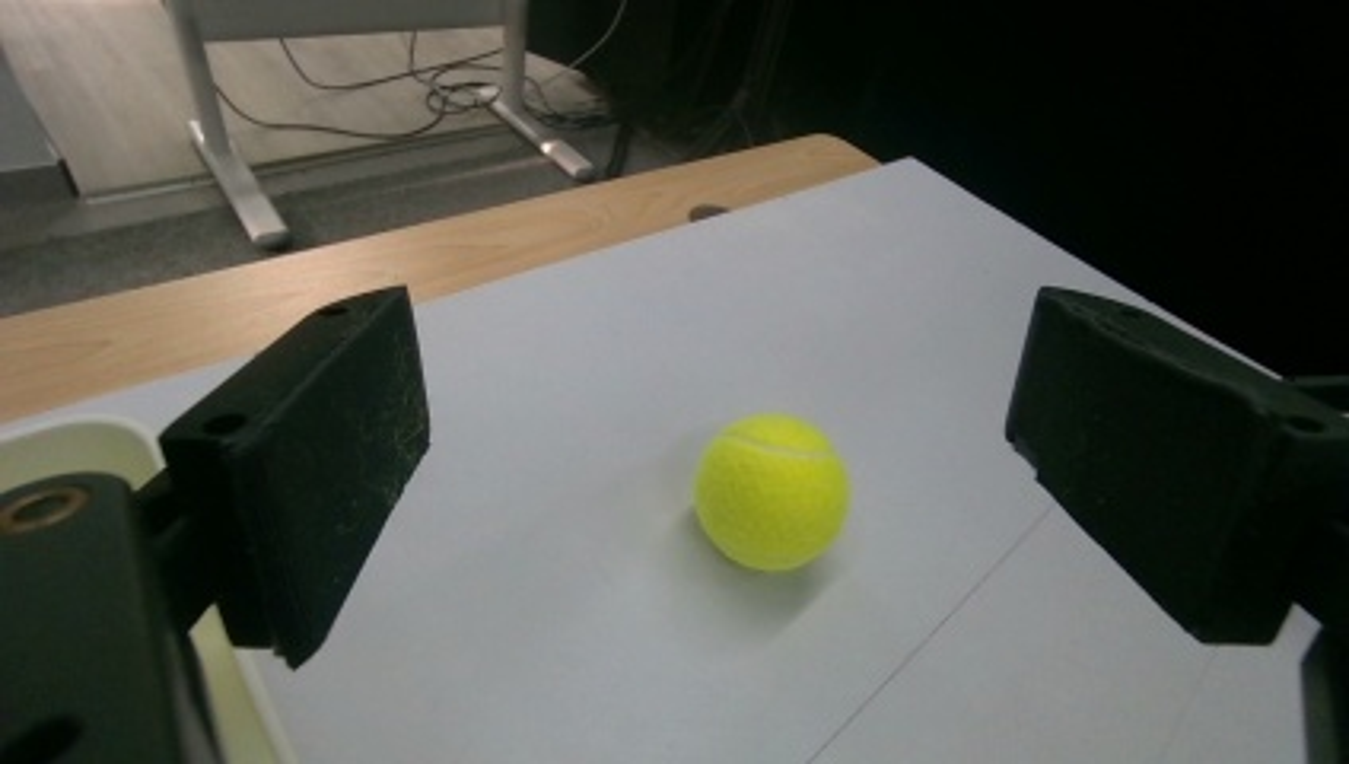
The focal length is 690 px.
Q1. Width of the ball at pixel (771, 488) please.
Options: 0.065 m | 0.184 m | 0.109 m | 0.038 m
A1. 0.065 m

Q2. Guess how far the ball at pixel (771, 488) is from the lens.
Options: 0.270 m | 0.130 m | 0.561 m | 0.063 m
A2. 0.270 m

